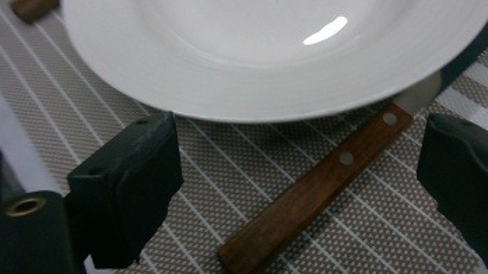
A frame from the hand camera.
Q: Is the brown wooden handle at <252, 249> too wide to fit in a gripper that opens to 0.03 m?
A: Nope
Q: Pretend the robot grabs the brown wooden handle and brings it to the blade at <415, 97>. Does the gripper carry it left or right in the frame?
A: right
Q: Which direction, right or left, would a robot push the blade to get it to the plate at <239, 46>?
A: left
